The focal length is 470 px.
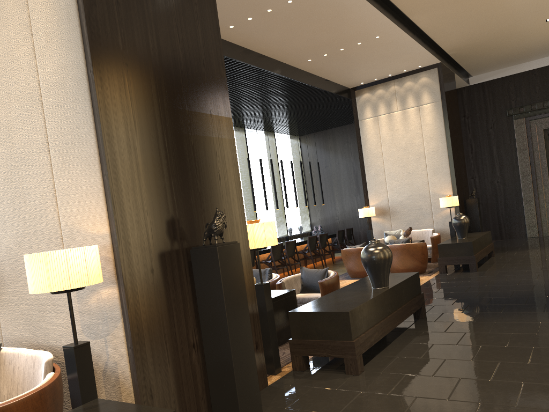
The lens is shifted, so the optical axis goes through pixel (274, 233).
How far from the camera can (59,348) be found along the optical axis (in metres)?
3.23

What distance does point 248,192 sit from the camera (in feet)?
42.7

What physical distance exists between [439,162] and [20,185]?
8946mm

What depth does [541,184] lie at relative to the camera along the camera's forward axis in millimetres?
11952

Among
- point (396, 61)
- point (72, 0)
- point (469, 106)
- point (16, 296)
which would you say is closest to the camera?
point (72, 0)

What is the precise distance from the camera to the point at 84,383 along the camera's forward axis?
2.58m

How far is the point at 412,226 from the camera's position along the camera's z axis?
1080 centimetres

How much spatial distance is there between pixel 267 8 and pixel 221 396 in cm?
530

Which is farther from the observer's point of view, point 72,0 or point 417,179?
point 417,179

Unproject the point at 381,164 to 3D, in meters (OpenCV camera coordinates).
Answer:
(2.49, -1.61, 11.06)

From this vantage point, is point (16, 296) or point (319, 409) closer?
point (319, 409)

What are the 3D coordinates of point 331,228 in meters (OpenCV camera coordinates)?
(1.82, -0.19, 15.27)

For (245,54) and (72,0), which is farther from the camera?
(245,54)

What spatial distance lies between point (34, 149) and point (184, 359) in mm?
1713

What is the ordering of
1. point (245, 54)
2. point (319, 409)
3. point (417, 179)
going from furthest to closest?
point (417, 179) → point (245, 54) → point (319, 409)

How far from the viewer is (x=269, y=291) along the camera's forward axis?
13.5ft

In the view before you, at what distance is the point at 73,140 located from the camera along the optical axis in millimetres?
2922

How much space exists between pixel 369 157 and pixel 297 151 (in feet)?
15.2

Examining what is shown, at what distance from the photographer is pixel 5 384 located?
10.6 ft

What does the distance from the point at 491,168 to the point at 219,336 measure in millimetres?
11494

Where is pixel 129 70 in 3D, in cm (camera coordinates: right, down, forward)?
(-90, -102, 295)

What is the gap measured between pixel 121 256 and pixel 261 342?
4.96 ft

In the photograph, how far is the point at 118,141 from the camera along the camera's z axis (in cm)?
282
